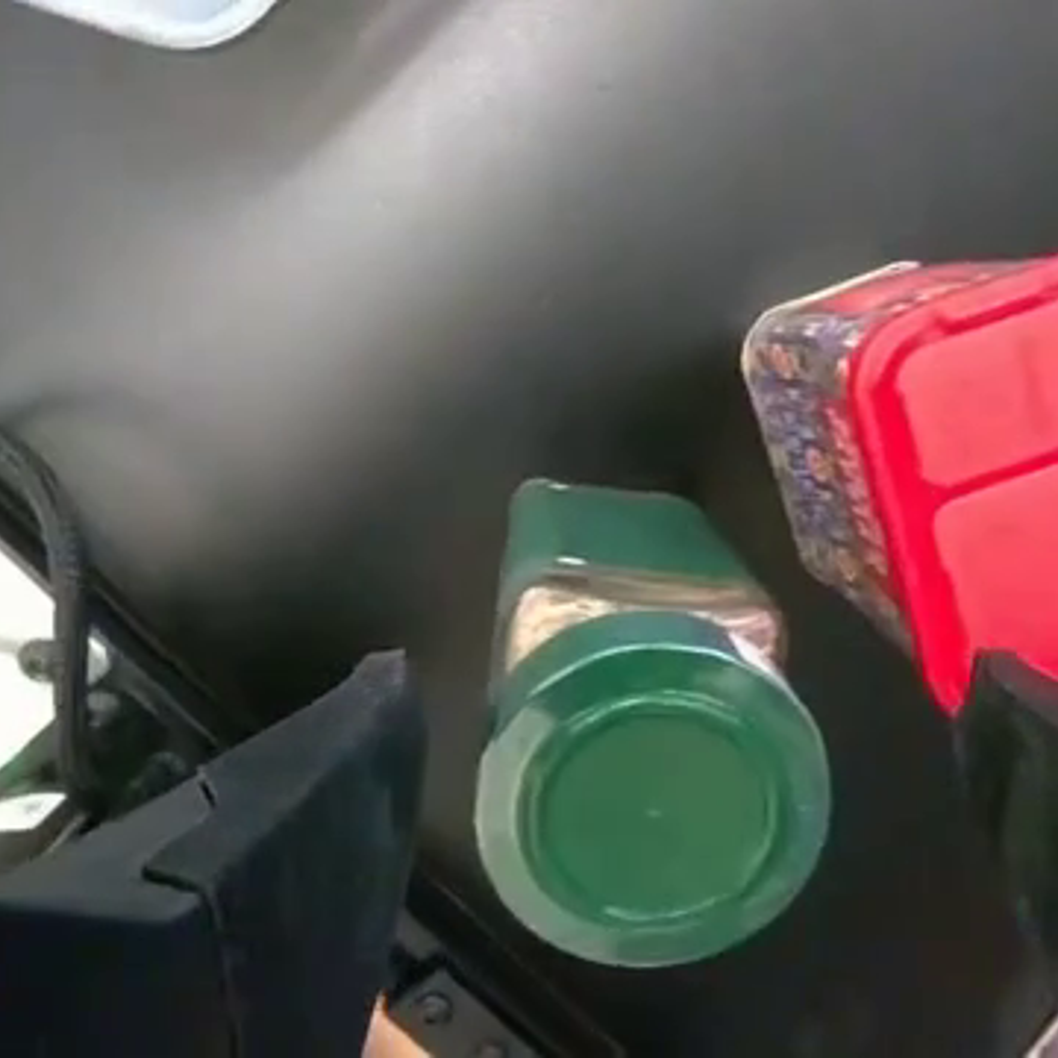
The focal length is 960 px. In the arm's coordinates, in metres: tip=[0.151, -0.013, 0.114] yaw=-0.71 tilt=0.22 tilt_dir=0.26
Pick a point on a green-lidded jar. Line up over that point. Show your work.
Green-lidded jar: at (648, 771)
Going straight down, the gripper lands at: (688, 701)
Gap right in the image ≈ -0.004 m
Gap up in the image ≈ -0.009 m
Image right, in the arm's axes = (cos(yaw), sin(yaw)) = (cos(-0.71), sin(-0.71)) = (0.758, -0.652)
Image up, in the arm's axes = (-sin(yaw), cos(yaw)) = (0.652, 0.758)
Move = gap right * image right + gap up * image up = -0.004 * (0.758, -0.652) + (-0.009) * (0.652, 0.758) = (-0.009, -0.004) m
Goal = tip + move = (0.151, -0.013) + (-0.009, -0.004) = (0.142, -0.017) m
Length of the move = sqrt((-0.009)^2 + (-0.004)^2) = 0.010 m
Lined up before the move (within 0.02 m)? 0.010 < 0.02, so yes
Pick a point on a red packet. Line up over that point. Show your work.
Red packet: at (1012, 483)
Going straight down, the gripper lands at: (688, 701)
Gap right in the image ≈ 0.054 m
Gap up in the image ≈ 0.021 m
Image right, in the arm's axes = (cos(yaw), sin(yaw)) = (cos(-0.71), sin(-0.71)) = (0.758, -0.652)
Image up, in the arm's axes = (-sin(yaw), cos(yaw)) = (0.652, 0.758)
Move = gap right * image right + gap up * image up = 0.054 * (0.758, -0.652) + 0.021 * (0.652, 0.758) = (0.055, -0.019) m
Goal = tip + move = (0.151, -0.013) + (0.055, -0.019) = (0.206, -0.032) m
Length of the move = sqrt(0.055^2 + (-0.019)^2) = 0.058 m
Lined up before the move (within 0.02 m)? 0.058 >= 0.02, so no
